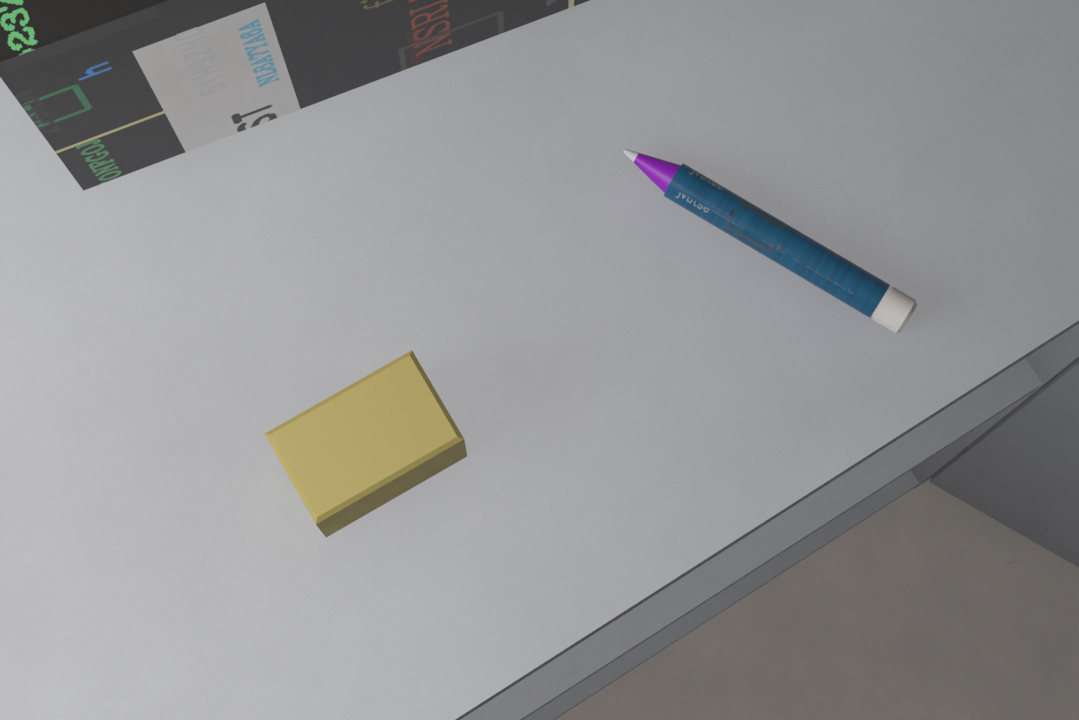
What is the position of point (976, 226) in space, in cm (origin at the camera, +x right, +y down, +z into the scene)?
(12.4, -3.8, 56.5)

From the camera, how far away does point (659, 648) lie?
1.072m

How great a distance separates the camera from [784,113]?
0.572 metres

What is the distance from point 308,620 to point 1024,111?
25.0cm

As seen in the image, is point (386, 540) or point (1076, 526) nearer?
point (386, 540)

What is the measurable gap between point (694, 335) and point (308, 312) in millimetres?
109

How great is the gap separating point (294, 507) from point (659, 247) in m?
0.126

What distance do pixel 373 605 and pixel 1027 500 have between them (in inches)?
22.52

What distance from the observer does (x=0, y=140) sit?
1.868 feet

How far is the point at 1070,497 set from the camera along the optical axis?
98.1 cm

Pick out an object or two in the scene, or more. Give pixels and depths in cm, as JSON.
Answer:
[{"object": "block", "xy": [367, 443], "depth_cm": 52.1}]

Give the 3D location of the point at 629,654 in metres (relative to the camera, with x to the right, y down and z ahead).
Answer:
(0.048, 0.159, 1.071)

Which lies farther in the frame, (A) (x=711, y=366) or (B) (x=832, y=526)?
(B) (x=832, y=526)

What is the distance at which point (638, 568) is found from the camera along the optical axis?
21.41 inches

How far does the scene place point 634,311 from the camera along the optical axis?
0.559 metres

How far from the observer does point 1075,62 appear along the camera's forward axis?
576 mm

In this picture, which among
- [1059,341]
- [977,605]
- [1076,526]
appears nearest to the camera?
[1059,341]

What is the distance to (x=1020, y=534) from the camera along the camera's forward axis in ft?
3.605
